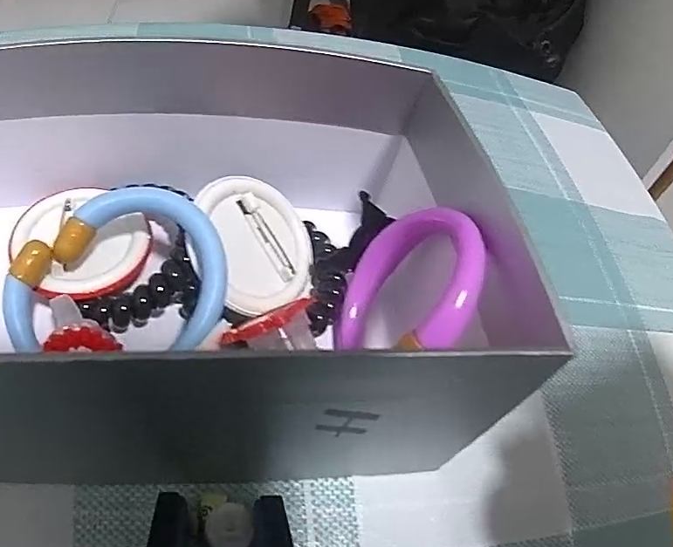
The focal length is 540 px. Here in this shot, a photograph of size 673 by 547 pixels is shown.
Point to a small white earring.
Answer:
[228, 527]

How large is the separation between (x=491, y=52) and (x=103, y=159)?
379mm

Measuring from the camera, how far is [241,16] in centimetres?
116.9

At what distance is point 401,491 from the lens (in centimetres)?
13.3

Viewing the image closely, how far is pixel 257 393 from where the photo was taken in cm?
8.4

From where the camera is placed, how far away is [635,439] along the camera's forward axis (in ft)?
0.554

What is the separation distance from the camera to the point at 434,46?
454 millimetres

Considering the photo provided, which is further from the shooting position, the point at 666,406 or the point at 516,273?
the point at 666,406

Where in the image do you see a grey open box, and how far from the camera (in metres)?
(78,412), 0.079 metres

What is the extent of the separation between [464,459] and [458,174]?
3.07 inches

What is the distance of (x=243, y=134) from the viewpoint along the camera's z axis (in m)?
0.157

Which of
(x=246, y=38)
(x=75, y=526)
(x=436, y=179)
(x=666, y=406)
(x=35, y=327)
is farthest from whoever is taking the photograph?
(x=246, y=38)

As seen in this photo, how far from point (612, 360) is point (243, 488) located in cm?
14.9

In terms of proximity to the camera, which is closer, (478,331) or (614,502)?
(478,331)

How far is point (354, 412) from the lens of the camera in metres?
0.096

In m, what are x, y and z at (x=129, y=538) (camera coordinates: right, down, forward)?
(-0.046, 0.061, 0.106)

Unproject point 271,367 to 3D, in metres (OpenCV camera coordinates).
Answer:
(-0.009, 0.014, 0.078)

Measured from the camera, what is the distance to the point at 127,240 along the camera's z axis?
0.144m

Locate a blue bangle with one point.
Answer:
(204, 246)

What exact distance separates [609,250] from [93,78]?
22.1 cm

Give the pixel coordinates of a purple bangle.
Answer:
(466, 263)
